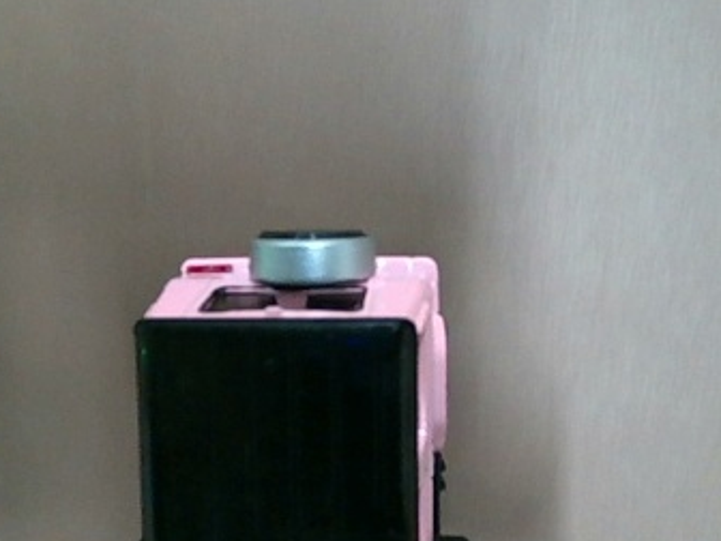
[request] What's the camera's distance to the surface at (5, 413) (mm)? Reply in plain English.
[reply] The surface at (5, 413) is at a depth of 173 millimeters.
[request] How far is the surface at (299, 69) from where the picture was taken (mm)? Reply in plain English.
[reply] The surface at (299, 69) sits 161 millimeters from the camera.
[request] Checking: how far is the surface at (599, 56) from my camera right now (mm)? Reply in plain English.
[reply] The distance from the camera to the surface at (599, 56) comes out to 157 millimeters.
[request] From the camera, how far is the surface at (26, 164) (mm)? Reply in plain English.
[reply] The distance from the camera to the surface at (26, 164) comes out to 168 millimeters.
[request] Estimate the true distance between the surface at (599, 56) and the surface at (5, 413). (in mm) Reply in plain English.
[reply] The Euclidean distance from the surface at (599, 56) to the surface at (5, 413) measures 140 millimeters.
[request] What is the distance between the camera and the surface at (43, 445) (mm)? Reply in plain English.
[reply] The picture puts the surface at (43, 445) at a depth of 173 millimeters.
[request] Tell me the distance between the camera and the surface at (462, 290). (in mm) Reply in plain English.
[reply] Relative to the camera, the surface at (462, 290) sits at a depth of 163 millimeters.
